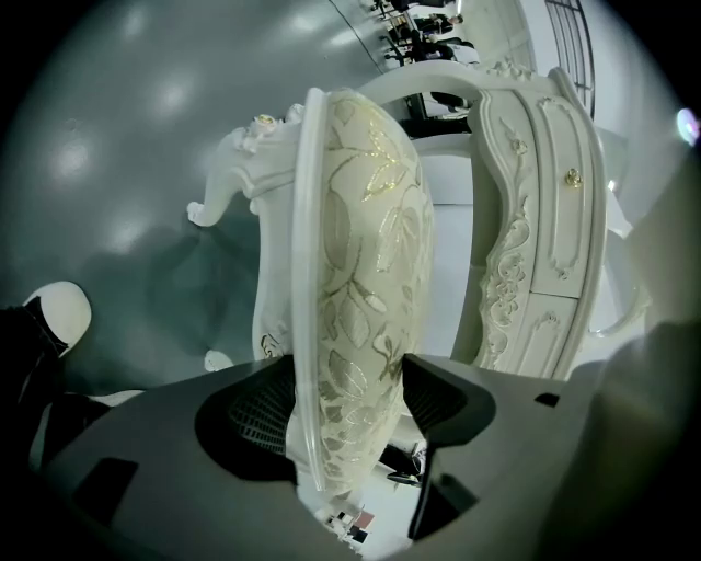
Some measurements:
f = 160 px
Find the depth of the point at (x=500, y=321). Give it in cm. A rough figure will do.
24 centimetres.
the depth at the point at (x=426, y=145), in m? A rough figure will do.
0.50 metres.
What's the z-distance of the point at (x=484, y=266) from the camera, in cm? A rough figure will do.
47 centimetres.
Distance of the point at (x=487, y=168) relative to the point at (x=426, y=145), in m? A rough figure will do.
0.24 metres.
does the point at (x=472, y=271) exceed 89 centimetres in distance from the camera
No.
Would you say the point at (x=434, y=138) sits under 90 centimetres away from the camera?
Yes.
